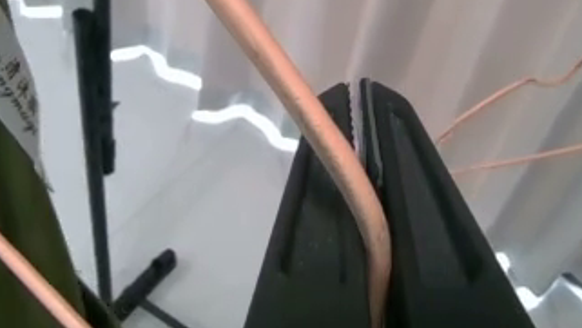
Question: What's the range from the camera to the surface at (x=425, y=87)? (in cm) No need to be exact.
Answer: 134 cm

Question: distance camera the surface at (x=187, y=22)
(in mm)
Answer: 1612 mm

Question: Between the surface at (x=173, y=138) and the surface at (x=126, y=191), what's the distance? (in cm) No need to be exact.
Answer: 22 cm

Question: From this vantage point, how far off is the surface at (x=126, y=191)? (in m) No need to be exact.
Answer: 1.48 m

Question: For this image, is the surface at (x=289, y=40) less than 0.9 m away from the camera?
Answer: nope

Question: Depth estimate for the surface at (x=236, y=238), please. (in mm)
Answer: 1439 mm

